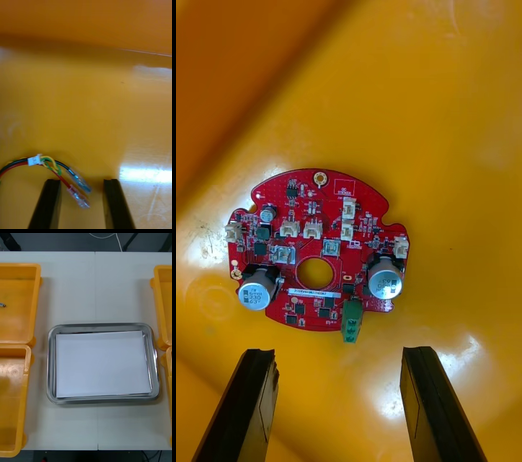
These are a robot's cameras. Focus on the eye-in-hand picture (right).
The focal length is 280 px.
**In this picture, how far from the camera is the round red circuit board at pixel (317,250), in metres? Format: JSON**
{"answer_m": 0.143}

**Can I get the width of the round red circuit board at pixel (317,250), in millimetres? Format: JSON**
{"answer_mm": 89}

